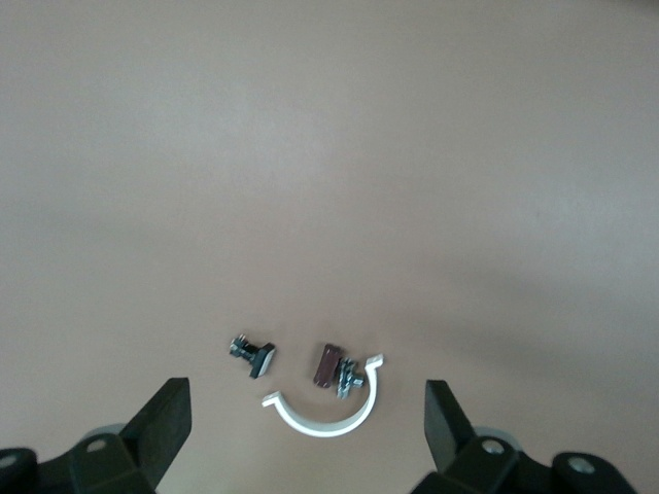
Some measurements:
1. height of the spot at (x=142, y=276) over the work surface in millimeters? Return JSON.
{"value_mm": 0}
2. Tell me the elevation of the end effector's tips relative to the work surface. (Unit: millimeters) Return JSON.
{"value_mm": 434}
